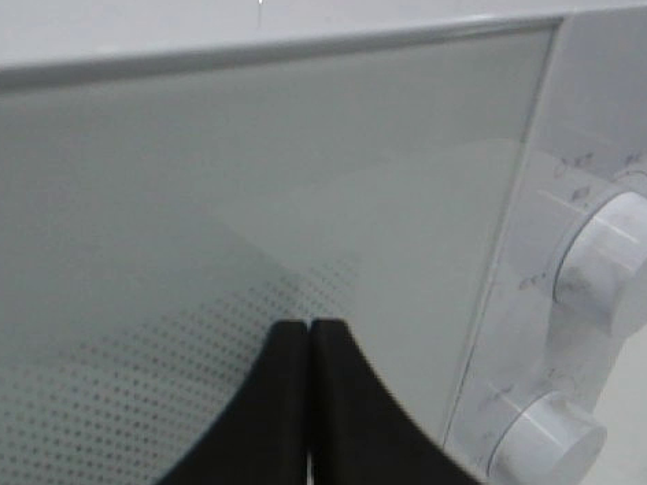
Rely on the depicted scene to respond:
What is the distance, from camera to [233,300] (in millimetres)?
112

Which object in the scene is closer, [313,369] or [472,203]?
[313,369]

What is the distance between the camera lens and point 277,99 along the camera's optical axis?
0.097m

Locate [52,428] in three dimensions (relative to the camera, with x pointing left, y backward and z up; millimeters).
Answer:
(40, -101, -27)

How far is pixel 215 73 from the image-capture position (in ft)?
0.293

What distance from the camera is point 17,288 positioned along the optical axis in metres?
0.086

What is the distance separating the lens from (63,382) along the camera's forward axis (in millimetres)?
98

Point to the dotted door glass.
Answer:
(147,252)

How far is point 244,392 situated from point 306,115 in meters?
0.042

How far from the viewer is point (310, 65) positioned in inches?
3.87

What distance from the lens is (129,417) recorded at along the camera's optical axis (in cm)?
10.9

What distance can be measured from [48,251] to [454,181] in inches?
3.16

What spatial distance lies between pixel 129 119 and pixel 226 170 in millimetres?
18

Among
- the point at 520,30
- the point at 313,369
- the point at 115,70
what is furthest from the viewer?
the point at 520,30

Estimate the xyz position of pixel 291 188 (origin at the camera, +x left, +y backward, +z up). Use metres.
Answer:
(0.005, -0.108, 0.009)

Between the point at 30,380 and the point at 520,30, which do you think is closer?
the point at 30,380

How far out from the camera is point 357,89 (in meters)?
0.106
